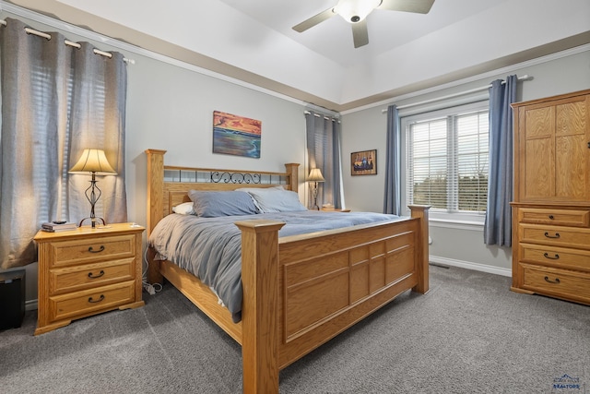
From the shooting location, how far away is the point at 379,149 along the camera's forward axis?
4.55 m

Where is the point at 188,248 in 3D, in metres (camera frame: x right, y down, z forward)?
(-0.80, 0.39, 2.02)

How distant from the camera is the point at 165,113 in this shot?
3105 mm

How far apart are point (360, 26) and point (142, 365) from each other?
9.98 ft

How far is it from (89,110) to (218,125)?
1.38 meters

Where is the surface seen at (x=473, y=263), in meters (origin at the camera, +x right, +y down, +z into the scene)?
(2.39, 0.89, 3.59)

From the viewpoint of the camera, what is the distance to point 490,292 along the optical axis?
2.76 metres

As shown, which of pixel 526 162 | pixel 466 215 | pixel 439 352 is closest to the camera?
pixel 439 352

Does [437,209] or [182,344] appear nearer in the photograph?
[182,344]

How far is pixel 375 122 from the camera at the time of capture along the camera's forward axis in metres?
4.60

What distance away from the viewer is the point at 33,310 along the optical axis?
2312 millimetres

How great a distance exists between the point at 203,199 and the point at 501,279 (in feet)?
11.7

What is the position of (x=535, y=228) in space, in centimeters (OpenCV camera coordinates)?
(237, 31, 264)

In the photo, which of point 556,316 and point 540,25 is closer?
point 556,316

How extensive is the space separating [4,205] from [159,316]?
1496 millimetres

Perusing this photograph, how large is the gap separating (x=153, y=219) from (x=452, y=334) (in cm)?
291

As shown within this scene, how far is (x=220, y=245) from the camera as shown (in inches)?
66.1

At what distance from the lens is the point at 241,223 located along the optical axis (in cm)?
128

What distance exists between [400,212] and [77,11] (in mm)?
4469

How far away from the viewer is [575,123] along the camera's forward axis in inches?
97.0

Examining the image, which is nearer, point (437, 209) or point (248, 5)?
point (248, 5)

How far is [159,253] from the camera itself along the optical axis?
108 inches

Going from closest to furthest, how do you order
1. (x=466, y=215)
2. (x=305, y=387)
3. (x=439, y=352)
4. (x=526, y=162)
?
(x=305, y=387)
(x=439, y=352)
(x=526, y=162)
(x=466, y=215)
